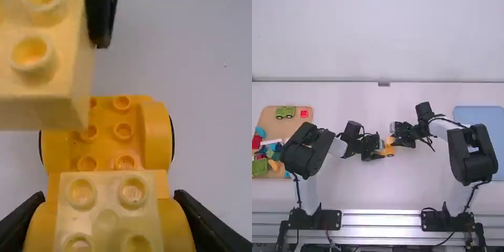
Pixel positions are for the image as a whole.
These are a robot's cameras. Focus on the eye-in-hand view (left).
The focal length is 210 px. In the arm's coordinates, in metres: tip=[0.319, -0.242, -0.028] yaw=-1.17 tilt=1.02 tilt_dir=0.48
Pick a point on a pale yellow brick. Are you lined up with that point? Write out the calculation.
Pale yellow brick: pixel (108, 216)
Where the gripper would land if lowered straight down: (110, 202)
Offset right in the image ≈ 0.002 m
Offset up in the image ≈ -0.010 m
Image right, in the arm's axes = (cos(yaw), sin(yaw)) = (cos(-1.17), sin(-1.17)) = (0.390, -0.921)
Image up, in the arm's axes = (-sin(yaw), cos(yaw)) = (0.921, 0.390)
Move = offset right × image right + offset up × image up = 0.002 × (0.390, -0.921) + (-0.010) × (0.921, 0.390) = (-0.008, -0.006) m
New position = tip + move = (0.319, -0.242) + (-0.008, -0.006) = (0.311, -0.248) m
Length of the move = √((-0.008)² + (-0.006)²) = 0.010 m
Lined up (within 0.02 m)? 0.010 < 0.02, so yes
